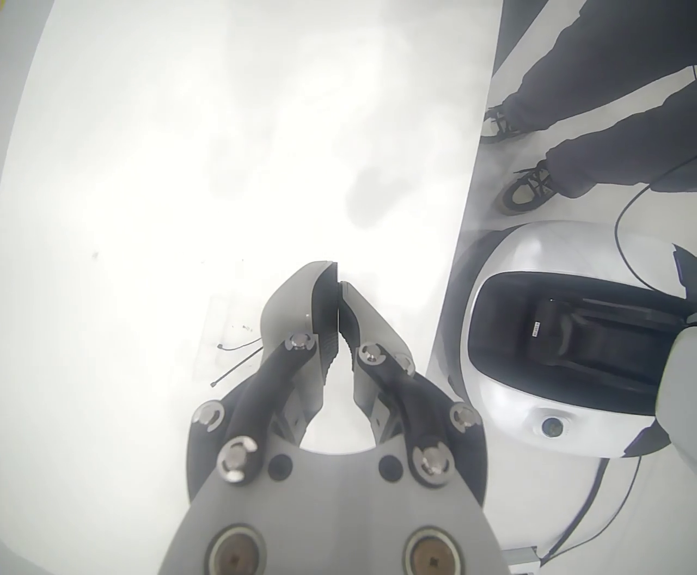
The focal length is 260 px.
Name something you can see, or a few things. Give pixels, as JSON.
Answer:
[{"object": "zip ties", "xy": [236, 366]}]

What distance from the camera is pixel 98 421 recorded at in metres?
0.31

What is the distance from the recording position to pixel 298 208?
29.0 cm

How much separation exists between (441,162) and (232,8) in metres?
0.31

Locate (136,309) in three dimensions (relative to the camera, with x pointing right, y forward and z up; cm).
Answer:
(-24.1, 30.2, -2.5)

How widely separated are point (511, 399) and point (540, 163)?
80.8 centimetres

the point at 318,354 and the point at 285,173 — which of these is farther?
the point at 285,173

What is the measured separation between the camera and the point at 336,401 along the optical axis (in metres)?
0.30

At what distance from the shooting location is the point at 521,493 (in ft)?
3.34

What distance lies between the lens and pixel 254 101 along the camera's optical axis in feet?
0.94

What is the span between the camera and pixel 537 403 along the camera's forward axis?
23.23 inches

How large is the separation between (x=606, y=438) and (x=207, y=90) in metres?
1.08

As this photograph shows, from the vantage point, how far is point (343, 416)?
0.971 ft

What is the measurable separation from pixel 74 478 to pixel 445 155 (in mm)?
626

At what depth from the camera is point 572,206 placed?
3.072 ft

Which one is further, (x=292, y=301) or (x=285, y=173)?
(x=285, y=173)

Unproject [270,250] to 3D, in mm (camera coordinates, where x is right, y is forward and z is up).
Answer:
(-76, 293, 43)
